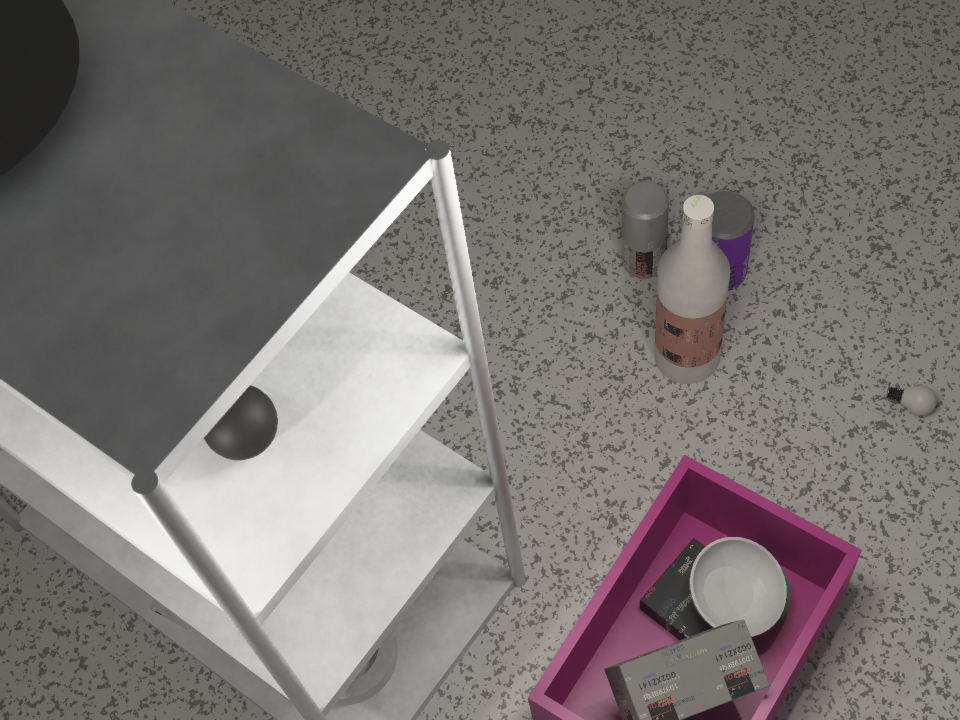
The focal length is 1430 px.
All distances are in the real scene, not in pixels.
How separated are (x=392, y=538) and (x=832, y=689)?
503mm

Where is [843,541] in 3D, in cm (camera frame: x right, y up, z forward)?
(36.0, -18.0, 142.1)

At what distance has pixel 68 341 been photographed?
33.17 inches

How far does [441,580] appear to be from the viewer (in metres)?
1.547

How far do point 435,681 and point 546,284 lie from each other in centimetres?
50.6

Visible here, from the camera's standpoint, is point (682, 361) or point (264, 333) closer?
point (264, 333)

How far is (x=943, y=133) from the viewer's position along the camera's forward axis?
1.791 meters

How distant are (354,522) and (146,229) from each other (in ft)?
1.652

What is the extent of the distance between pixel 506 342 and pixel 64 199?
2.832 ft

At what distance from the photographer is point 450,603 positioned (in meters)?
1.534

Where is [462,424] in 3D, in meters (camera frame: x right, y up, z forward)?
(-0.020, -0.074, 1.655)

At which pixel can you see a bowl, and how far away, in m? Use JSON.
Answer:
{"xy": [738, 584], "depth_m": 1.478}

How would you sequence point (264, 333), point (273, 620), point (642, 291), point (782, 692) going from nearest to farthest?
point (264, 333), point (273, 620), point (782, 692), point (642, 291)

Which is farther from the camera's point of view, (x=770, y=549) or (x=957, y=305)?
(x=957, y=305)

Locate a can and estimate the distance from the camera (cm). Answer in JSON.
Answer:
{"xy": [644, 228], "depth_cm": 162.8}

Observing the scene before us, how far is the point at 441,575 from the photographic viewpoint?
1550mm

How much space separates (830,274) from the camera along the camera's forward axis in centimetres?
170.8

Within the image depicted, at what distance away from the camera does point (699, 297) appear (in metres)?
1.489

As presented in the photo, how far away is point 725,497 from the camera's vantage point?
1479 millimetres
